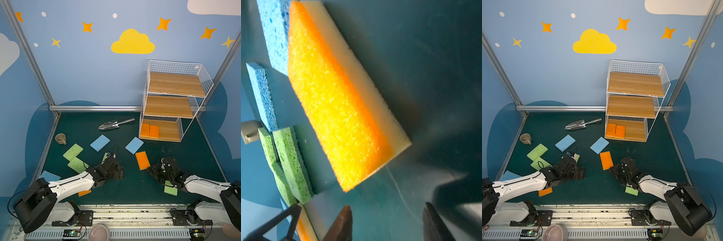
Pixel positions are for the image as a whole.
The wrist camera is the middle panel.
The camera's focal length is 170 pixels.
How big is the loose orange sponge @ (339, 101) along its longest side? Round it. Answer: Approx. 11 cm.
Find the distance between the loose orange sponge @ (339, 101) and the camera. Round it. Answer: Approx. 10 cm.
